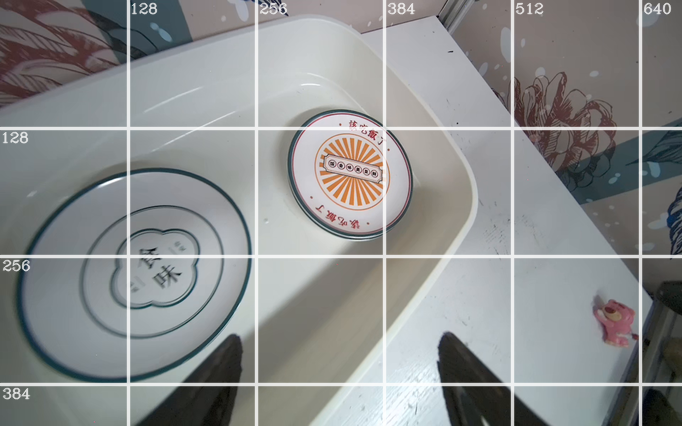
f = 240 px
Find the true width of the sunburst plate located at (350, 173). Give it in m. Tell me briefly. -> The sunburst plate located at (350, 173): about 0.180 m.
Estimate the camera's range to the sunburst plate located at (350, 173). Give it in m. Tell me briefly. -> Approximately 0.344 m.
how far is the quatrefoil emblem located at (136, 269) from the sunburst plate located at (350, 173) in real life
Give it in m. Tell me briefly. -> Roughly 0.260 m.
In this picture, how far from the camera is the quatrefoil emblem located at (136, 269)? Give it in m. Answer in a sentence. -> That's 0.230 m.
